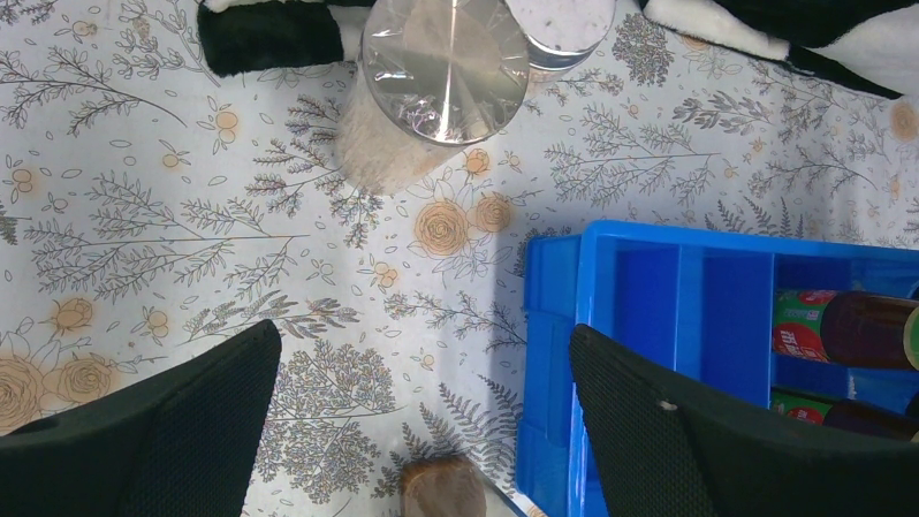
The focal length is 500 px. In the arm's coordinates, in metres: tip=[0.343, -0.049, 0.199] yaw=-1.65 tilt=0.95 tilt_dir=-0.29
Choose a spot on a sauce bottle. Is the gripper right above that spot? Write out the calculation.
Sauce bottle: at (852, 328)
Where the gripper would land: (346, 308)
Gap right in the image ≈ 0.315 m
Gap up in the image ≈ -0.011 m
Image right, in the arm's axes = (cos(yaw), sin(yaw)) = (cos(-1.65), sin(-1.65)) = (-0.079, -0.997)
Image up, in the arm's axes = (-sin(yaw), cos(yaw)) = (0.997, -0.079)
Move = gap right × image right + gap up × image up = 0.315 × (-0.079, -0.997) + (-0.011) × (0.997, -0.079) = (-0.036, -0.313) m
Goal = tip + move = (0.343, -0.049) + (-0.036, -0.313) = (0.307, -0.362) m
Distance to move = √((-0.036)² + (-0.313)²) = 0.315 m
Lined up (within 0.02 m)? 0.315 ≥ 0.02, so no
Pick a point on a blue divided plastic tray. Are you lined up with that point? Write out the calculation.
Blue divided plastic tray: at (669, 286)
Where the gripper would land: (346, 308)
Gap right in the image ≈ 0.212 m
Gap up in the image ≈ 0.016 m
Image right, in the arm's axes = (cos(yaw), sin(yaw)) = (cos(-1.65), sin(-1.65)) = (-0.079, -0.997)
Image up, in the arm's axes = (-sin(yaw), cos(yaw)) = (0.997, -0.079)
Move = gap right × image right + gap up × image up = 0.212 × (-0.079, -0.997) + 0.016 × (0.997, -0.079) = (-0.001, -0.213) m
Goal = tip + move = (0.343, -0.049) + (-0.001, -0.213) = (0.342, -0.262) m
Distance to move = √((-0.001)² + (-0.213)²) = 0.213 m
Lined up (within 0.02 m)? 0.213 ≥ 0.02, so no
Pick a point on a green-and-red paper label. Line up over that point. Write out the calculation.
Green-and-red paper label: at (798, 308)
Where the gripper would land: (346, 308)
Gap right in the image ≈ 0.315 m
Gap up in the image ≈ 0.001 m
Image right, in the arm's axes = (cos(yaw), sin(yaw)) = (cos(-1.65), sin(-1.65)) = (-0.079, -0.997)
Image up, in the arm's axes = (-sin(yaw), cos(yaw)) = (0.997, -0.079)
Move = gap right × image right + gap up × image up = 0.315 × (-0.079, -0.997) + 0.001 × (0.997, -0.079) = (-0.024, -0.314) m
Goal = tip + move = (0.343, -0.049) + (-0.024, -0.314) = (0.319, -0.363) m
Distance to move = √((-0.024)² + (-0.314)²) = 0.315 m
Lined up before moving (within 0.02 m)? 0.315 ≥ 0.02, so no
